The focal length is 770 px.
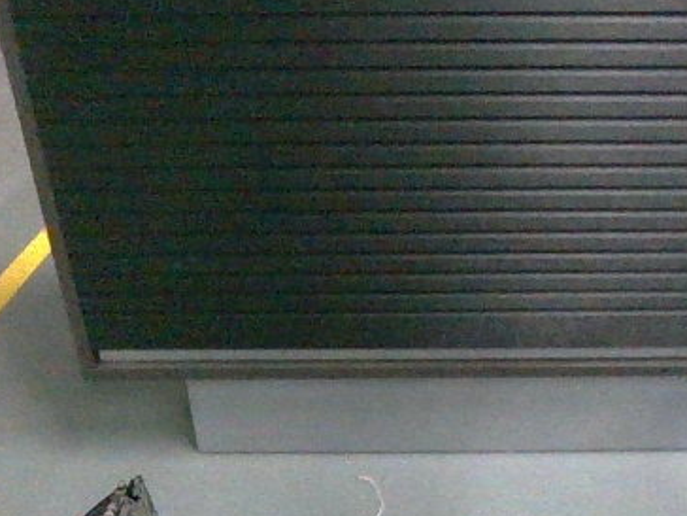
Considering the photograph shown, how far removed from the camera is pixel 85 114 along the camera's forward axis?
723mm

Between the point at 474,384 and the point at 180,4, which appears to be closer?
the point at 180,4

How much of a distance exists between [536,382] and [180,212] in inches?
17.62

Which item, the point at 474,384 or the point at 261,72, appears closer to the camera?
the point at 261,72

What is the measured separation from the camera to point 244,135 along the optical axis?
72.1 centimetres

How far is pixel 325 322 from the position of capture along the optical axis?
80.0 cm

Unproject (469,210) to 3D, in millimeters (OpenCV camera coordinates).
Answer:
(123, -45, 739)

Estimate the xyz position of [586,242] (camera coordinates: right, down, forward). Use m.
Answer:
(0.241, -0.015, 0.746)

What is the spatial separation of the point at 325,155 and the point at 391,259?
0.124 metres

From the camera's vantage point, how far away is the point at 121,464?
3.053ft

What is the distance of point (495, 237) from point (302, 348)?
235mm

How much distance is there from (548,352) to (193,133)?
1.407 feet

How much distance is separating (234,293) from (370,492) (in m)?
0.291

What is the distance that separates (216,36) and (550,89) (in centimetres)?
29.9

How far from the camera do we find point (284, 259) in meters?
0.772

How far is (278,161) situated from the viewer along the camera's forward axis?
0.729 m

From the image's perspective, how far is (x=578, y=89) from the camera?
0.686m

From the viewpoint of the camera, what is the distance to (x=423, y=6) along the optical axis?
26.21 inches

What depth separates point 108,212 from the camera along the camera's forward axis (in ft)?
2.505

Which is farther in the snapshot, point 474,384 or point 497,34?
point 474,384

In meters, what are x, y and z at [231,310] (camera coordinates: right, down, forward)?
(-0.117, 0.056, 0.801)
